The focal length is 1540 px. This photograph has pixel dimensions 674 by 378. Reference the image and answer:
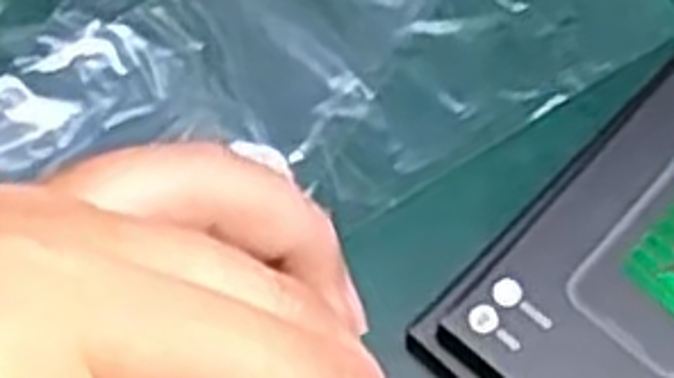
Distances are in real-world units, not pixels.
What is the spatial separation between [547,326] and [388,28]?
119 millimetres

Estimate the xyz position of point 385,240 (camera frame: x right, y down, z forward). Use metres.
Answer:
(0.014, 0.015, 0.447)

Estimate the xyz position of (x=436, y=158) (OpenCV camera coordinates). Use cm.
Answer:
(3.0, -0.9, 46.1)

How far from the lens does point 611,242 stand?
41.8 cm

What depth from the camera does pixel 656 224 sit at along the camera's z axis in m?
0.419

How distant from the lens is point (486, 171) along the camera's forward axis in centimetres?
45.7

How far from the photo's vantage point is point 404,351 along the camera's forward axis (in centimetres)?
43.3

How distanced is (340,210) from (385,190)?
15 millimetres

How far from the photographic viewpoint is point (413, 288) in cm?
43.7

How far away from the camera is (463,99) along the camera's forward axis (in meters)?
0.470

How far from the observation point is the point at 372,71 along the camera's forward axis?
0.475 m

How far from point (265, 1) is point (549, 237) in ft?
0.415

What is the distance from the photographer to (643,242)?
16.42 inches

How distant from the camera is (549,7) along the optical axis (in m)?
0.479

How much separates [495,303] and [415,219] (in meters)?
0.049

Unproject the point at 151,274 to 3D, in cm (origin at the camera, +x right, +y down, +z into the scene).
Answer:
(-2.5, 1.1, 20.5)

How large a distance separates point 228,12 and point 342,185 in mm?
70

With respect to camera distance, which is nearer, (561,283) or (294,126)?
(561,283)

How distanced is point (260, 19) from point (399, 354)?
0.388 feet
